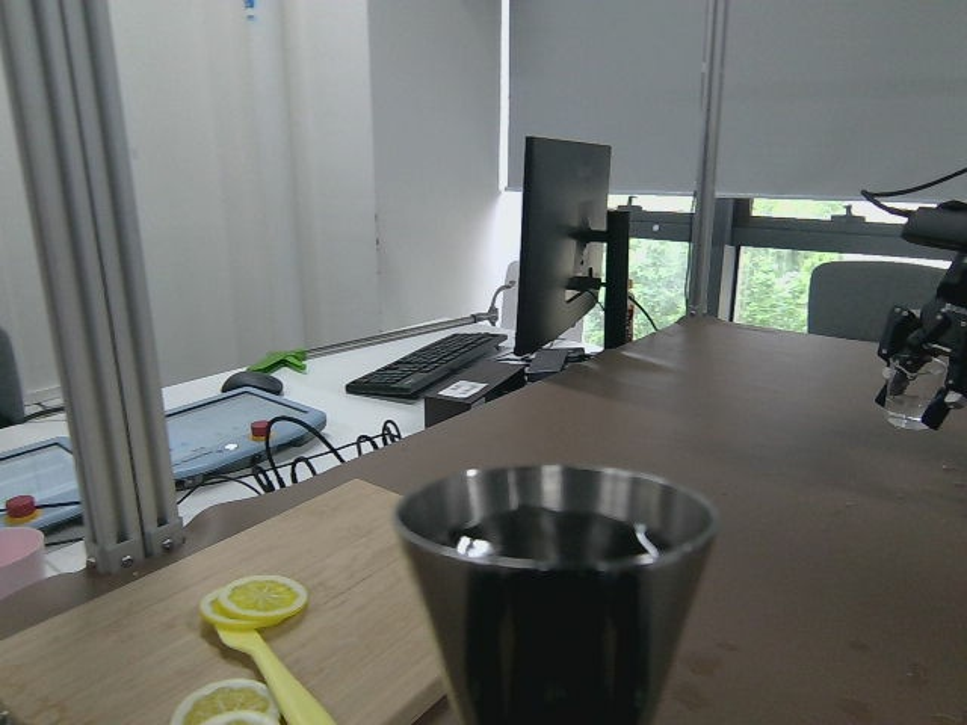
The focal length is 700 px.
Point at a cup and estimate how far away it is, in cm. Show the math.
Location: (559, 573)
Endpoints: (422, 595), (691, 595)
Apparent size = 691 - 422 = 269 px
Physical size ≈ 3.5 cm
Distance from the camera = focal length · physical size / apparent size = 700 · 3.5 / 269 = 9.1 cm
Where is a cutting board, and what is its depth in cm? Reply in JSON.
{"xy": [118, 657], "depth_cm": 42.9}
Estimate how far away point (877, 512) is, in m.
0.658
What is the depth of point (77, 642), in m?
0.441
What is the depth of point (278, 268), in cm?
266.4
